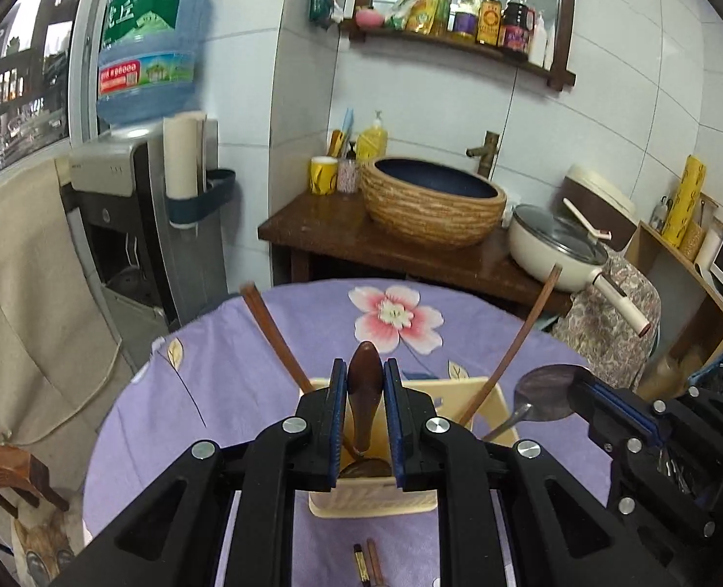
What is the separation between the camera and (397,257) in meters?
0.64

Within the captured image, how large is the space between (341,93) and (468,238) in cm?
66.2

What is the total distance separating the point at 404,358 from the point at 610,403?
0.32 meters

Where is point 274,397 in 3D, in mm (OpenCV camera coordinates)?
(-103, 124, 332)

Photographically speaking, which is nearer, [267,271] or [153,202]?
[153,202]

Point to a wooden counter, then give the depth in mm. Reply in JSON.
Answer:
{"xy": [314, 229], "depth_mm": 695}

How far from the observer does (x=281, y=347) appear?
0.490ft

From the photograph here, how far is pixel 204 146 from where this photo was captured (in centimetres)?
48.0

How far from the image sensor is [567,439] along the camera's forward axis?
30.5 centimetres

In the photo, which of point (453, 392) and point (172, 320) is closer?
point (453, 392)

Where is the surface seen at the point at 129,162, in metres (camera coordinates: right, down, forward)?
(-0.431, -0.240, 0.393)

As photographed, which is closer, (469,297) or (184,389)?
(184,389)

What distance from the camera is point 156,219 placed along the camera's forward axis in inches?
20.33

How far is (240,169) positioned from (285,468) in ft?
2.49

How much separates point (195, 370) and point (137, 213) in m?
0.38

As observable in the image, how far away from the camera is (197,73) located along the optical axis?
522 mm

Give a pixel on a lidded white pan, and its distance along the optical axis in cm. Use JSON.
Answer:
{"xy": [553, 247], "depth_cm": 54.7}

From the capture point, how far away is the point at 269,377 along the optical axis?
35.2cm

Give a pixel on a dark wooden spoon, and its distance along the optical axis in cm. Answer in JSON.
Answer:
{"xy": [363, 390], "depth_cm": 12.2}

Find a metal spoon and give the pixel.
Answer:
[544, 394]

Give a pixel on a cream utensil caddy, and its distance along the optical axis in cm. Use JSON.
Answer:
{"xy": [373, 504], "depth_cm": 20.1}

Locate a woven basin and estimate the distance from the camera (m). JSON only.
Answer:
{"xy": [432, 203], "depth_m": 0.590}

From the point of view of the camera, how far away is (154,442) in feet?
0.81
